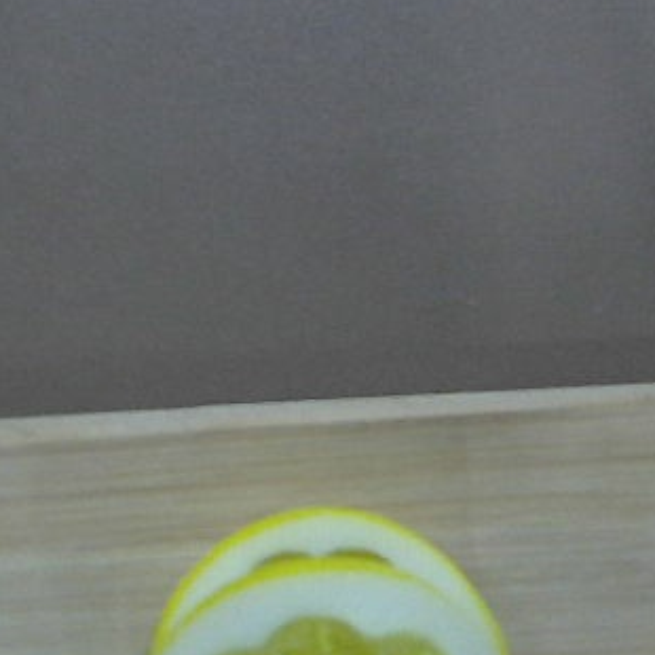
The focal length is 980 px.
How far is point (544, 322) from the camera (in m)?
0.186
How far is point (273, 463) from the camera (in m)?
0.167
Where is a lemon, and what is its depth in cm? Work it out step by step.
Position in the image: (337, 630)
Endpoints: (174, 632), (489, 632)
Size in the image = 489 − 174 = 315 px
Physical size ≈ 4.6 cm
Distance = focal length × physical size / size in the image = 980 × 4.6 / 315 = 14.3 cm
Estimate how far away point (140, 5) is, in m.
0.186
